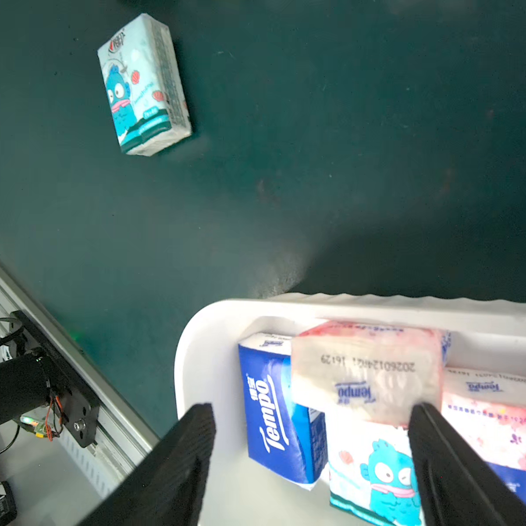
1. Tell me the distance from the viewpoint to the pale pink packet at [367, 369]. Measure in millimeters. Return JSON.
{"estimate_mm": 106}
